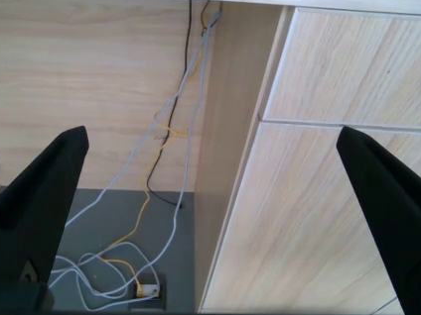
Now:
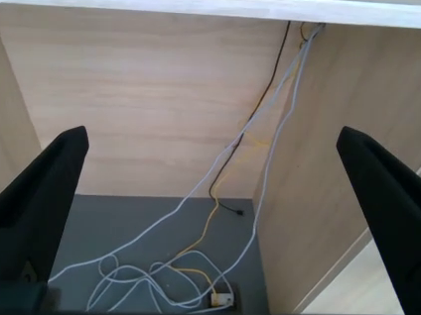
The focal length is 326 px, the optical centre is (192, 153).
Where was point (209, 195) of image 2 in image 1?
[145, 188]
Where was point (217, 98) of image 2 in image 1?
[137, 89]
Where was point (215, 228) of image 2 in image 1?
[152, 220]
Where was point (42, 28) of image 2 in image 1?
out of view
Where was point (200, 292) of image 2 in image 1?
[125, 283]
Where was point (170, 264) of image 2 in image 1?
[100, 255]
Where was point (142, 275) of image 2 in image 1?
[70, 266]
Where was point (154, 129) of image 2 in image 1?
[81, 119]
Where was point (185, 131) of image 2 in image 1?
[112, 122]
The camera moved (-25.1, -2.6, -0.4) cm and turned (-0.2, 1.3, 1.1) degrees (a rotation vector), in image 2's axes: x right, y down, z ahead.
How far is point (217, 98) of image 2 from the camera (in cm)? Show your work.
Same point in image 1: (137, 89)
Lens distortion: small
Without the rotation = (137, 89) rotated by (0.2, -1.3, -1.1) degrees = (128, 89)
Parallax in x = 128 − 217 = -89 px
Pixels from centre = 128 − 192 = -64 px
Depth = (focal length × move right − pixels from centre × move ahead) ÷ parallax = (326 × (-25.1) − (-64) × (-0.4)) ÷ (-89) = (-8182.6 − 25.6) ÷ (-89) = -8208.2 ÷ (-89) = 92.2 cm
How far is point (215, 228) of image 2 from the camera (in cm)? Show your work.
Same point in image 1: (152, 220)
Lens distortion: small
Without the rotation = (152, 220) rotated by (0.2, -1.3, -1.1) degrees = (146, 220)
Parallax in x = 146 − 215 = -69 px
Pixels from centre = 146 − 192 = -46 px
Depth = (focal length × move right − pixels from centre × move ahead) ÷ parallax = (326 × (-25.1) − (-46) × (-0.4)) ÷ (-69) = (-8182.6 − 18.4) ÷ (-69) = -8201 ÷ (-69) = 118.9 cm
